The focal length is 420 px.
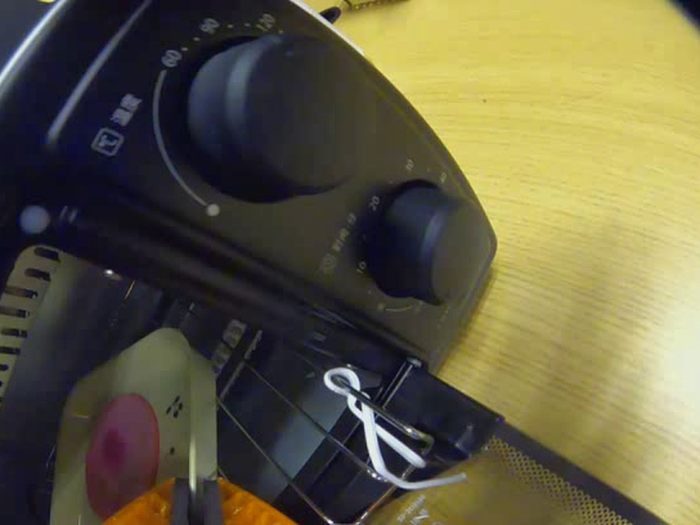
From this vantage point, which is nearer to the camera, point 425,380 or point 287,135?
point 287,135

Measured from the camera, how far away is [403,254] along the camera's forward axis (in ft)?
0.353

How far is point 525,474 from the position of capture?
5.42 inches

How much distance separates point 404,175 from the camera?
0.111 metres

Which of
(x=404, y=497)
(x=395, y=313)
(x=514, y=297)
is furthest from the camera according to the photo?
(x=514, y=297)

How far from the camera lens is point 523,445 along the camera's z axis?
0.144 m

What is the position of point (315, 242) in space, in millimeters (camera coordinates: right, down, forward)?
(-7, -5, 92)

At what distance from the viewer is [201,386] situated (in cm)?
14.7

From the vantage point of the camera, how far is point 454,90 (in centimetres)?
25.7

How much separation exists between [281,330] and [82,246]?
0.052 metres

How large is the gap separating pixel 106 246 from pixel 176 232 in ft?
0.042

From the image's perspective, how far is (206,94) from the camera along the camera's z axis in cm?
6.3

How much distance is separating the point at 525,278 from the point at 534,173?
0.064 m

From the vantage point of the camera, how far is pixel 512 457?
0.473 feet

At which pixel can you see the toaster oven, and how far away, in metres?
[180,221], 0.068 metres

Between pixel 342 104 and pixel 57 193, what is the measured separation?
5.4 centimetres

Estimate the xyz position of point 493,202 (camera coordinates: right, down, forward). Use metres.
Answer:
(0.077, -0.036, 0.210)

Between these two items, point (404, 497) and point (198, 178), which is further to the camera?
point (404, 497)

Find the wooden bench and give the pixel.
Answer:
[617, 221]
